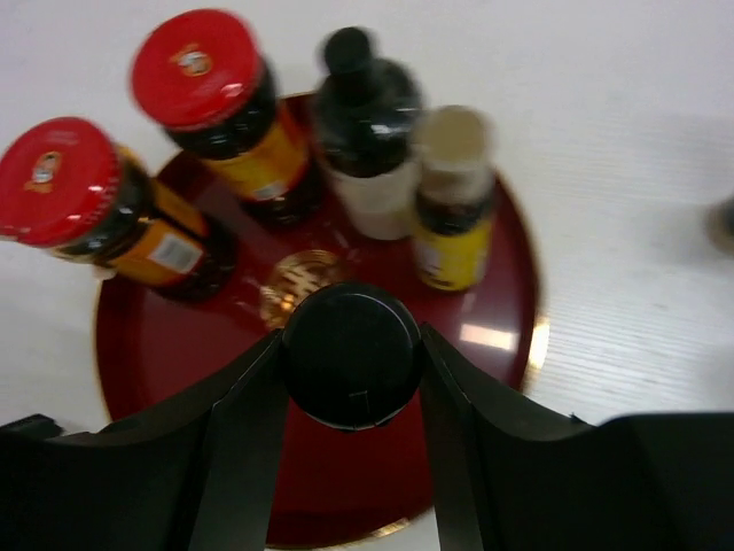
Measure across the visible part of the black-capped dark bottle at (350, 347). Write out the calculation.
True span ≈ 4.1 cm
Endpoints: (350, 284), (350, 431)
Apparent span = 431 − 284 = 147 px
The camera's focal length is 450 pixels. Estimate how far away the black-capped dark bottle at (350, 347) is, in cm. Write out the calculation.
Depth = focal length × true span ÷ apparent span = 450 × 4.1 ÷ 147 = 12.6 cm
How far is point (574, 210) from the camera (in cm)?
30.3
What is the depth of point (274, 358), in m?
0.121
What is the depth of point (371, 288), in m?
0.130
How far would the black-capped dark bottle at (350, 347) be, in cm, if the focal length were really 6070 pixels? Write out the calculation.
Depth = focal length × true span ÷ apparent span = 6070 × 4.1 ÷ 147 = 169.3 cm
